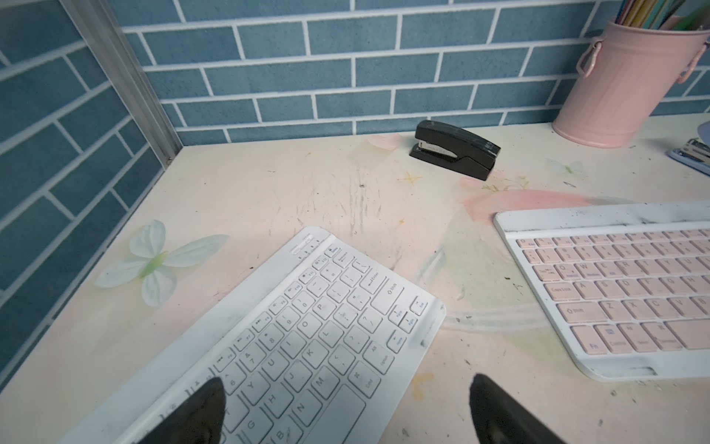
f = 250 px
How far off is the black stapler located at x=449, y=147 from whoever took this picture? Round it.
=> About 30 centimetres
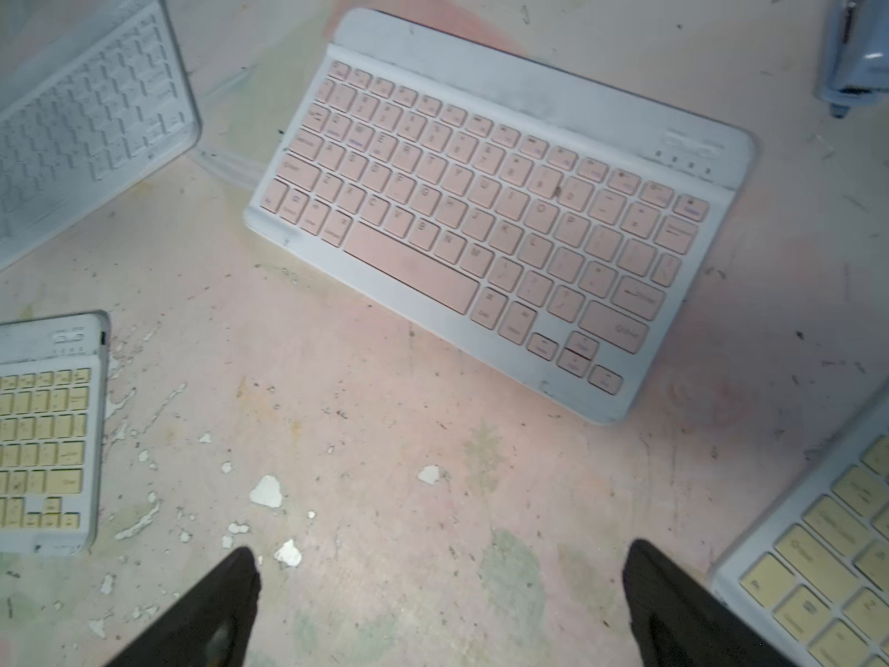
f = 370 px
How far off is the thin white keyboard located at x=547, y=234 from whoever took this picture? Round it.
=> About 20 centimetres
